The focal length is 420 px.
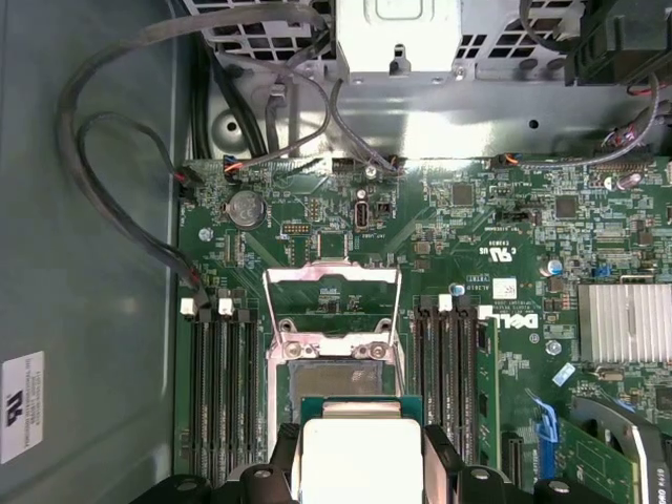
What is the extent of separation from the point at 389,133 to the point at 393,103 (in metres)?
0.020

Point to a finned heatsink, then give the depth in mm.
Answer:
(625,320), 218 mm

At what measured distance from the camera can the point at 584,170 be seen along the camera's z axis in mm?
235

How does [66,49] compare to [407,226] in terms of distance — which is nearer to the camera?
[66,49]

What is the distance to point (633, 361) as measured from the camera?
220 mm

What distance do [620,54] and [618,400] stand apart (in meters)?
0.175

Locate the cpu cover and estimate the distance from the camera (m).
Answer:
(332, 273), 0.235 m

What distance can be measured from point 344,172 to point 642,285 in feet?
0.565

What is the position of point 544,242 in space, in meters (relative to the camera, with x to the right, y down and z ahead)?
(0.117, -0.009, 0.233)

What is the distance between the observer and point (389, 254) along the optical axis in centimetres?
23.5

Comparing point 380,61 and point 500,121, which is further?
point 500,121

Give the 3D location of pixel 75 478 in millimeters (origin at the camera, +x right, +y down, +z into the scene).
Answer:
(-97, 82, 152)

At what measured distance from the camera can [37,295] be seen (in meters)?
0.133

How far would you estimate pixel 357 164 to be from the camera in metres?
0.225

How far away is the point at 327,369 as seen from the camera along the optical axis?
22.8 cm

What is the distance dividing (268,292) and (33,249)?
11.1 cm

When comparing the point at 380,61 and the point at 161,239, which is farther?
the point at 161,239

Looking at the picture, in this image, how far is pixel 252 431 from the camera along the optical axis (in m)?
0.229

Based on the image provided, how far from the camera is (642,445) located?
15.9 cm
